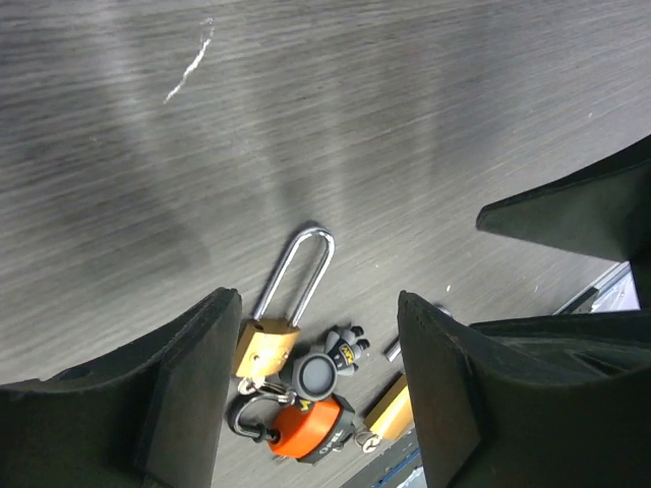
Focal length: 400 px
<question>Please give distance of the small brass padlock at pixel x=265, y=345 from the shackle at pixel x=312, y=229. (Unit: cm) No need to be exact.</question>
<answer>6</answer>
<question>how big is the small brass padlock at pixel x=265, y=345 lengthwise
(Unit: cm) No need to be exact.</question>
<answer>10</answer>
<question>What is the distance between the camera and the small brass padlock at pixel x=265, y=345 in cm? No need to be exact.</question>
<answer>19</answer>
